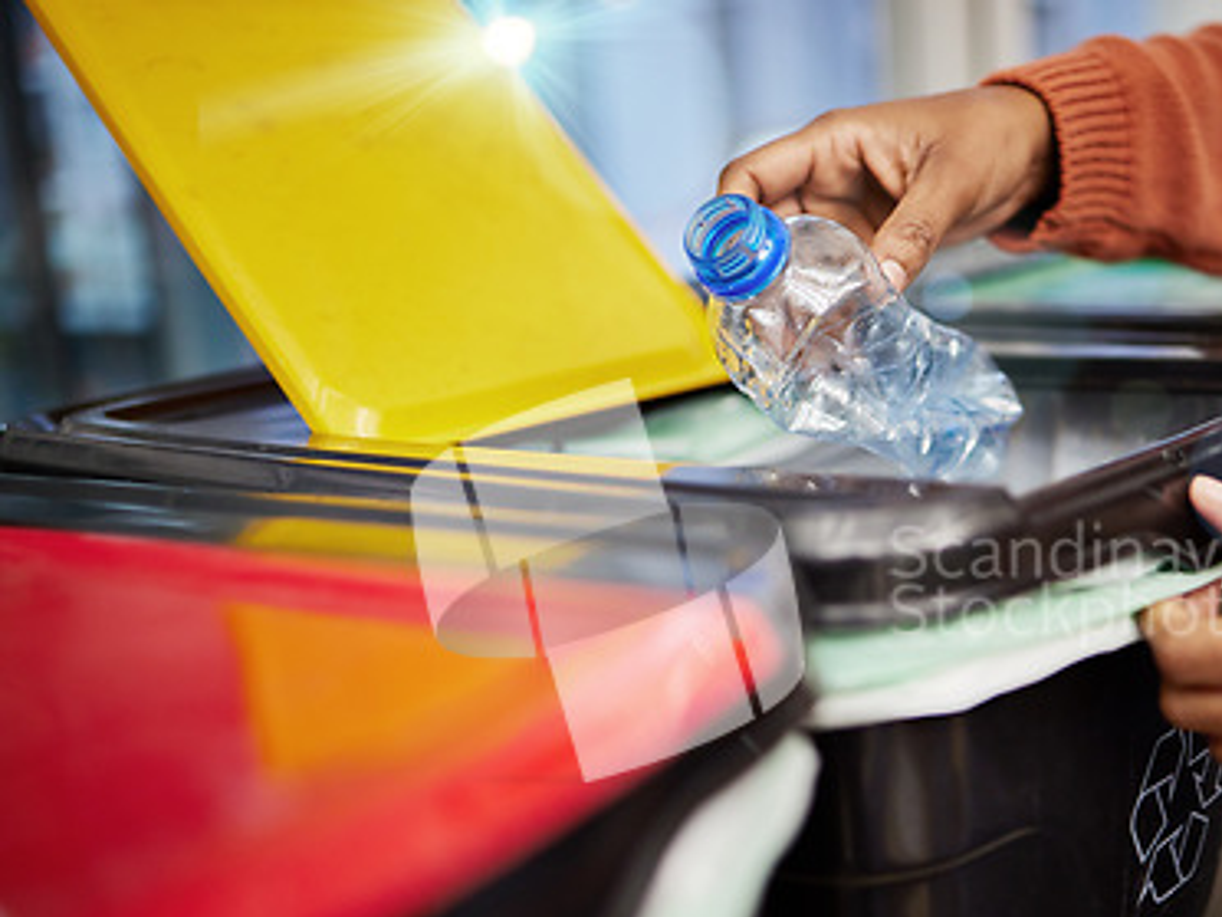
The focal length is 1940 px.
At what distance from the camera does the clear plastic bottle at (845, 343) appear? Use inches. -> 26.6
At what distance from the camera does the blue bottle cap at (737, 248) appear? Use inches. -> 21.8
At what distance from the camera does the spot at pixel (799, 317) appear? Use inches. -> 26.1
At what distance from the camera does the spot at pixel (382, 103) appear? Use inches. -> 26.7
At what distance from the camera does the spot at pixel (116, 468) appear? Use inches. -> 22.7
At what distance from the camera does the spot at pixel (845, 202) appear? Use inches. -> 27.6
